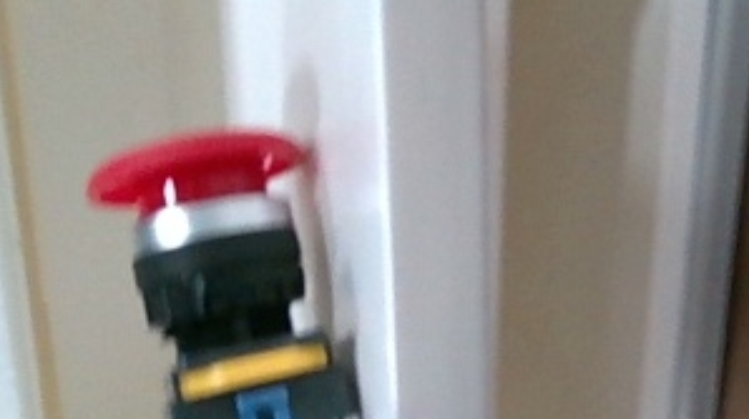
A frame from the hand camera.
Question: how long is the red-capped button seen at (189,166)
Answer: 0.041 m.

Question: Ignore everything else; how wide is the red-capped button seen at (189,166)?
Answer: 0.013 m.

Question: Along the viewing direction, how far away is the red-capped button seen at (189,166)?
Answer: 0.180 m.

